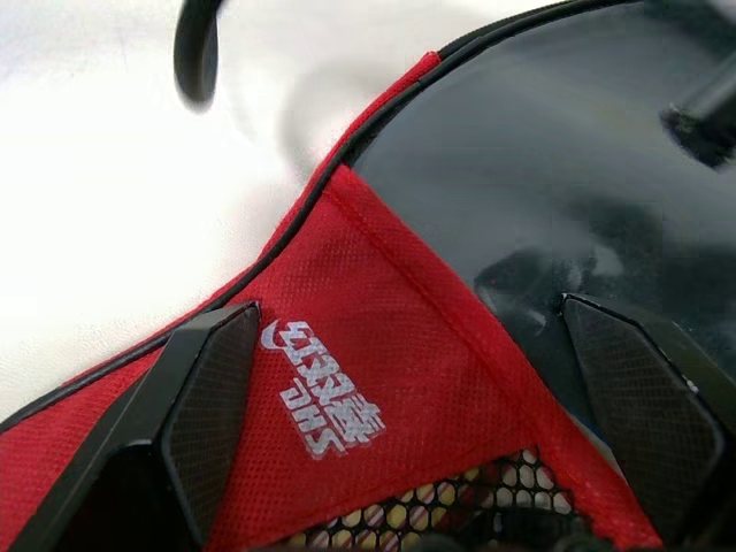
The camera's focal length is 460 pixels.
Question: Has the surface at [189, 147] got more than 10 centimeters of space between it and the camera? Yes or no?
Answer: yes

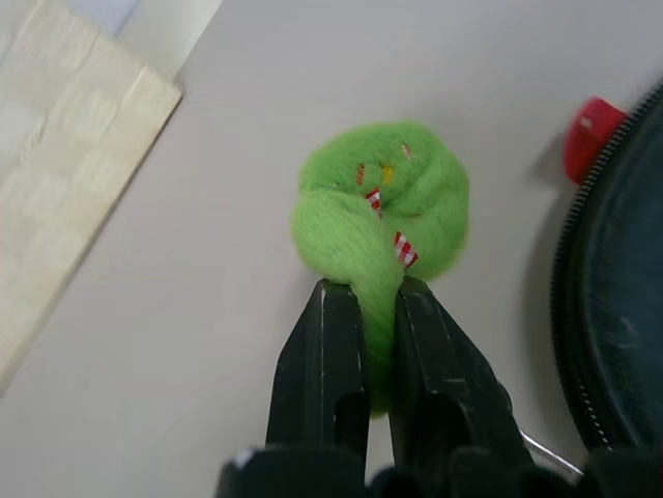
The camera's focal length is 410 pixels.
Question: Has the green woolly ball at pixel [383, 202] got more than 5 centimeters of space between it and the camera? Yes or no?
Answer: yes

